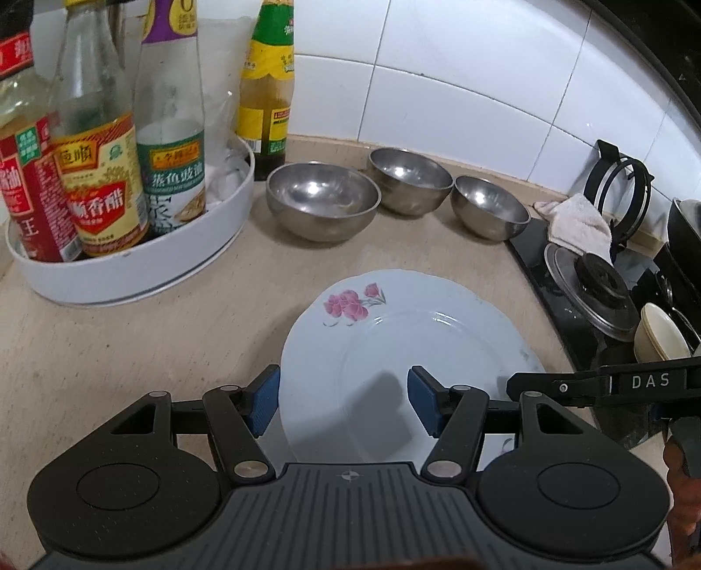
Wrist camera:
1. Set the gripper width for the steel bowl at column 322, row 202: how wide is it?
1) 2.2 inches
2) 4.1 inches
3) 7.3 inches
2)
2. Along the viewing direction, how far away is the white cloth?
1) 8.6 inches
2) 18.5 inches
2)
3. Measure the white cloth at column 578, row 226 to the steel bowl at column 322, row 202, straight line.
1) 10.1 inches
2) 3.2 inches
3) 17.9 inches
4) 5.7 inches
3)
